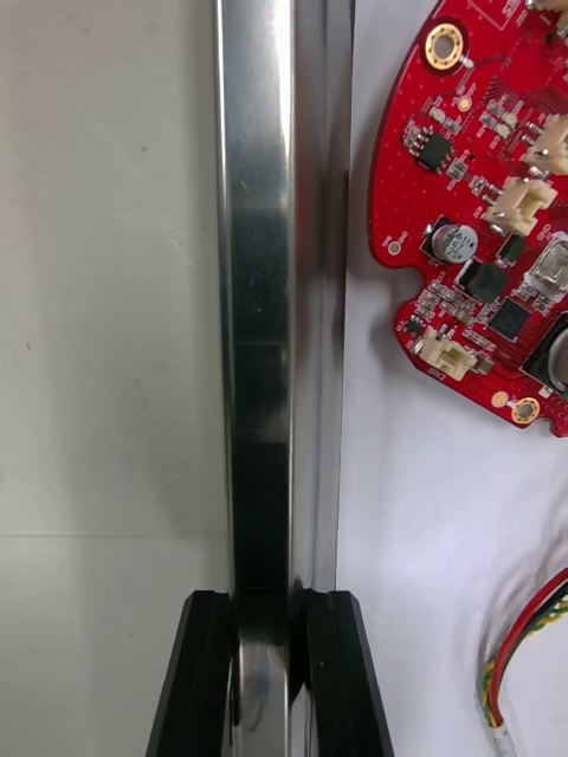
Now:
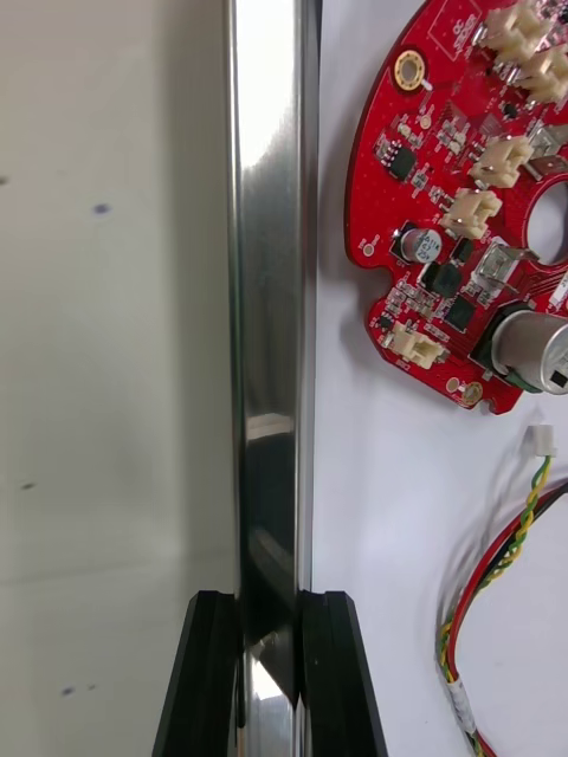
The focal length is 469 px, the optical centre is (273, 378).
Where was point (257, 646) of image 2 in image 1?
moved
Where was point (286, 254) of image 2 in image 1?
moved
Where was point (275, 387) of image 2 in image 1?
moved
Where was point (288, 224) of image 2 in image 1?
moved
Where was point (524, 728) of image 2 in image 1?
out of view
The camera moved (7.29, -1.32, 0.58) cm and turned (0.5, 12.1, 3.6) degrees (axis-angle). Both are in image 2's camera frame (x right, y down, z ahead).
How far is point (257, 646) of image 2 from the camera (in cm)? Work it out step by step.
Same point in image 1: it moved, so can't triangulate
Depth by eye ≈ 8.5 cm
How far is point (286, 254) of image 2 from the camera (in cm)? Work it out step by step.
Same point in image 1: it moved, so can't triangulate
Depth by eye ≈ 6.9 cm
